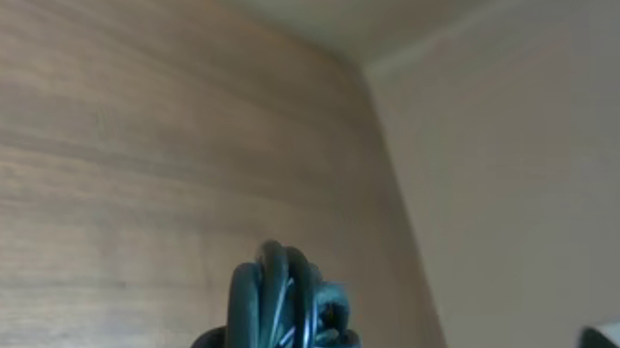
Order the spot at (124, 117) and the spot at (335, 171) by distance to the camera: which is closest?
the spot at (124, 117)
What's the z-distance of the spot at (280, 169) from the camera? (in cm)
~67.0 cm
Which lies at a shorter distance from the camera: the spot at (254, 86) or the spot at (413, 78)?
the spot at (254, 86)
